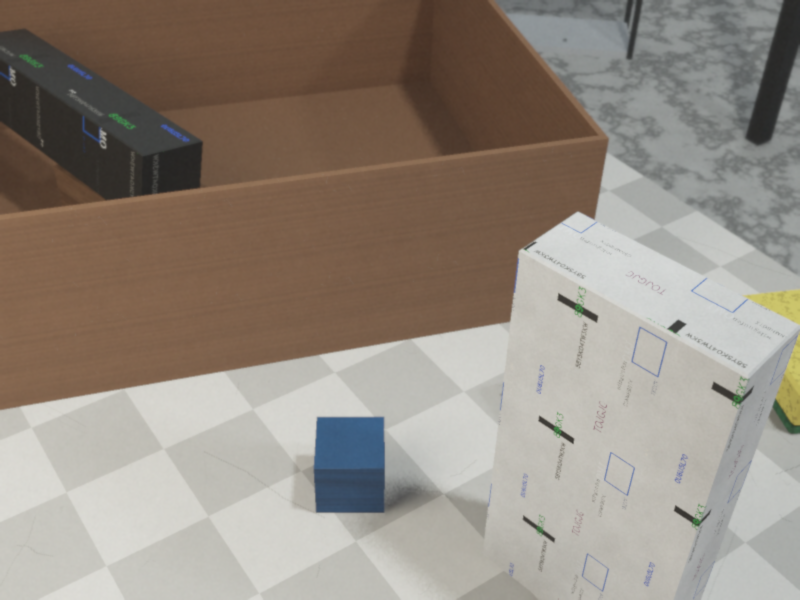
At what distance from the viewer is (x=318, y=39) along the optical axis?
77.7 centimetres

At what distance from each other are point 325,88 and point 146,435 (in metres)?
0.374

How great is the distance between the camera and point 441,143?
752 millimetres

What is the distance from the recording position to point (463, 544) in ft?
1.572

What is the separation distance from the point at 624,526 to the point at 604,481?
20 millimetres

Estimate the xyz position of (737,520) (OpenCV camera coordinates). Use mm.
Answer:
(165, 108, 493)

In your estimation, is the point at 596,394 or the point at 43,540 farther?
the point at 43,540

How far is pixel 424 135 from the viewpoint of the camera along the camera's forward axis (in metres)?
0.760

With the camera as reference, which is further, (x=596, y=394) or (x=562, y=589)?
(x=562, y=589)

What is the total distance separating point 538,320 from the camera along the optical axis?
36.9 centimetres

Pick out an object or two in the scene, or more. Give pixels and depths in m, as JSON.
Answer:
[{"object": "box", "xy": [92, 123], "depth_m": 0.576}]

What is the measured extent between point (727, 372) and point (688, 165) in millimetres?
1912

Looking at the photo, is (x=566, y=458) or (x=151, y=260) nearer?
(x=566, y=458)

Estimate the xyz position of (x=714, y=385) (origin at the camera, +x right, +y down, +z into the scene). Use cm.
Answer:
(10.1, 2.7, 32.3)

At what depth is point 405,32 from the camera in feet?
2.604

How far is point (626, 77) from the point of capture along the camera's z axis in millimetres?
2433

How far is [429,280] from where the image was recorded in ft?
1.852

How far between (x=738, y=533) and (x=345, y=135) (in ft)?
1.356
